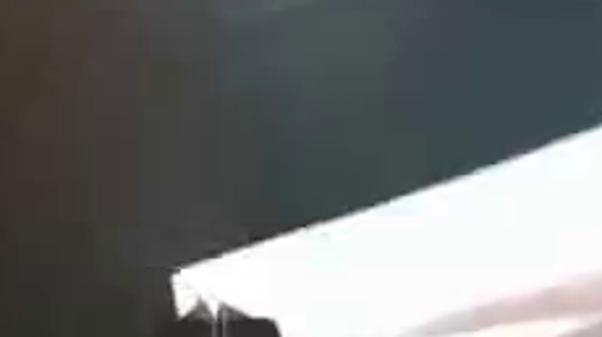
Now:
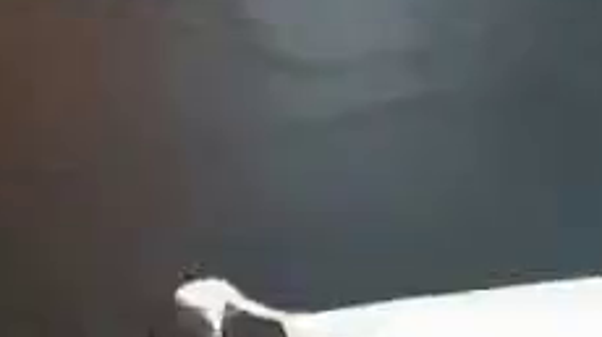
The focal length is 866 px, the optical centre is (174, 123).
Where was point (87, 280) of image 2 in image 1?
[109, 201]
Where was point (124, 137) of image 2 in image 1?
[110, 73]
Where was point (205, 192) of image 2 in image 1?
[187, 107]
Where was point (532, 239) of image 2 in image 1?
[454, 90]
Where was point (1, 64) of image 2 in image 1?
out of view
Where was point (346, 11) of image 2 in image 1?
out of view
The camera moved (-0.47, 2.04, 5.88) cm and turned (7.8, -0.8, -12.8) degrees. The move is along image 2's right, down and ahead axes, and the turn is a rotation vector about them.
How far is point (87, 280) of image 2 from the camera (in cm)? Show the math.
Match in image 1: (109, 201)
Lens distortion: small
Without the rotation = (109, 201) rotated by (-7.8, 0.8, 12.8) degrees = (91, 305)
Shift in y = 305 - 280 = 25 px
Pixels from centre = 305 - 123 = 182 px
Depth = (focal length * move down - pixels from centre * move ahead) / shift = (866 * 2.04 - 182 * 5.88) / 25 = (1766.64 - 1070.16) / 25 = 696.48 / 25 = 27.9 cm
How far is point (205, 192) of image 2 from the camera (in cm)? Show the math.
Match in image 1: (187, 107)
Lens distortion: small
Without the rotation = (187, 107) rotated by (-7.8, 0.8, 12.8) degrees = (189, 229)
Shift in y = 229 - 192 = 37 px
Pixels from centre = 229 - 123 = 106 px
Depth = (focal length * move down - pixels from centre * move ahead) / shift = (866 * 2.04 - 106 * 5.88) / 37 = (1766.64 - 623.28) / 37 = 1143.36 / 37 = 30.9 cm
